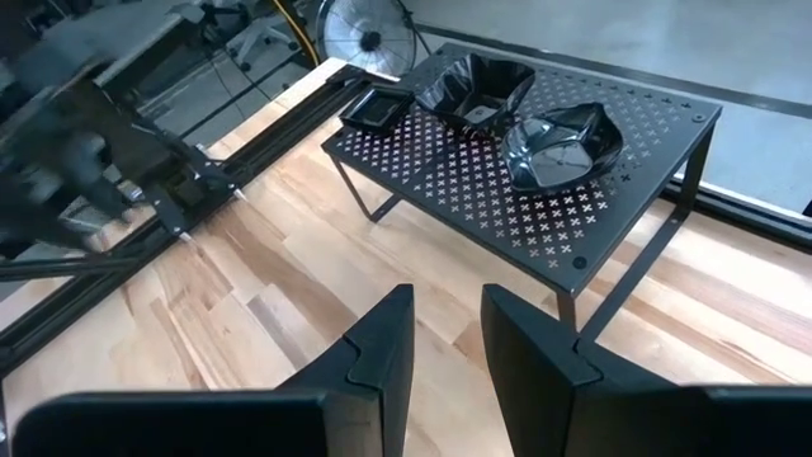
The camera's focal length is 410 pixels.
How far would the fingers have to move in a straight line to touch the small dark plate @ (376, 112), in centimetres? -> roughly 36.2 centimetres
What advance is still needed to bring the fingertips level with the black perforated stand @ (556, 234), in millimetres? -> roughly 192 millimetres
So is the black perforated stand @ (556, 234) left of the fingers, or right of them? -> right
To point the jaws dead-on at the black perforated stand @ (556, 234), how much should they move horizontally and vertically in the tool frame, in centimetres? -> right: 9.6 centimetres / down: 5.7 centimetres
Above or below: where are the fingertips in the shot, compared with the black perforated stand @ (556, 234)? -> below
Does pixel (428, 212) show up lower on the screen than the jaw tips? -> no
